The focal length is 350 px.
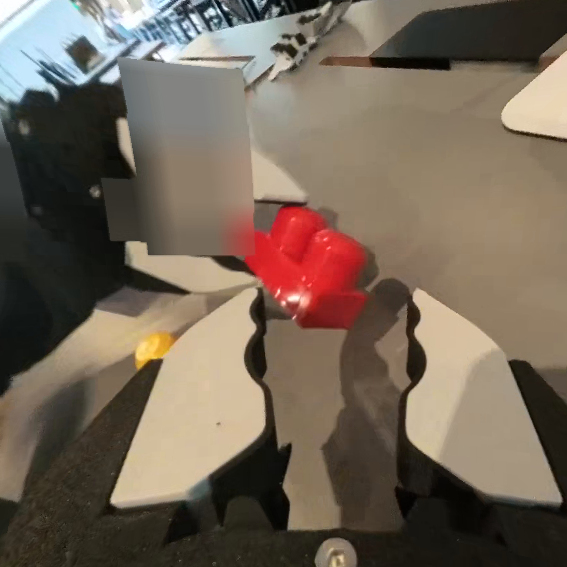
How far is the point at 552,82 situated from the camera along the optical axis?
0.247m

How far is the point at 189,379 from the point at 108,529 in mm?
34

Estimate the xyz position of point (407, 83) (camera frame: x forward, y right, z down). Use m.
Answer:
(0.382, 0.137, -0.209)

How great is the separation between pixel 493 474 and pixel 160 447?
63mm

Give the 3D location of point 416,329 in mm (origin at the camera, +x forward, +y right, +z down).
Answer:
(96, 39, 14)

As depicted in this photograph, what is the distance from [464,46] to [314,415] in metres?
0.400

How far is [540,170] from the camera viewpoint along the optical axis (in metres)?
0.207

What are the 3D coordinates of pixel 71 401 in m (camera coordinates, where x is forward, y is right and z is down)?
(0.353, -0.193, 0.115)

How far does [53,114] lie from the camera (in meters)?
0.193

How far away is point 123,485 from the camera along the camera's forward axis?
6.3 centimetres

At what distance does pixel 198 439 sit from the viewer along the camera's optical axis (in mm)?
70

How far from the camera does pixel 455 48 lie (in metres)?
0.373

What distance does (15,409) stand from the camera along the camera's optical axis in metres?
0.410

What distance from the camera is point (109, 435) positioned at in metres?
0.074

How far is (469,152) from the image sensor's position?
25.6 centimetres
